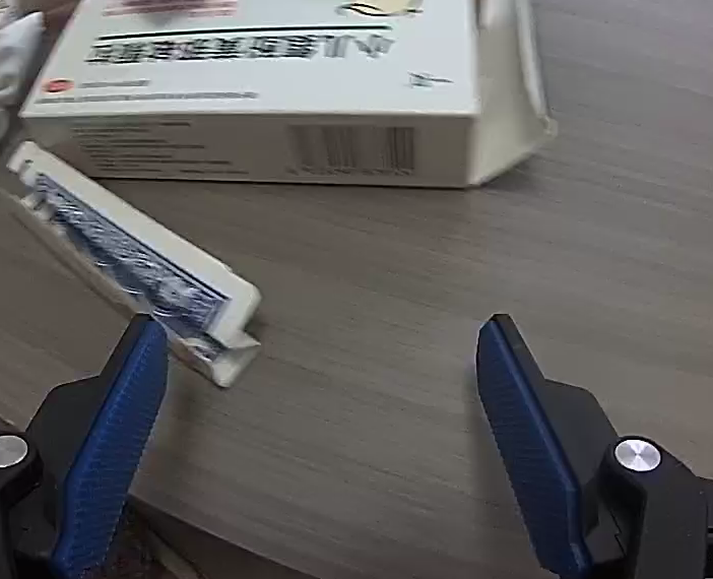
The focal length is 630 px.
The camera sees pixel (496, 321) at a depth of 12cm.
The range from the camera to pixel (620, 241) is 15cm.
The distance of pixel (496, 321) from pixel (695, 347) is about 6cm.
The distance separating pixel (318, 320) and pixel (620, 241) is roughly 8cm.
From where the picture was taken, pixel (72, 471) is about 8cm away.
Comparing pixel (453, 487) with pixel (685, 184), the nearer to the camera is pixel (453, 487).
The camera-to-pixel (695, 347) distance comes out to 14cm.
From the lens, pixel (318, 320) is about 15cm away.
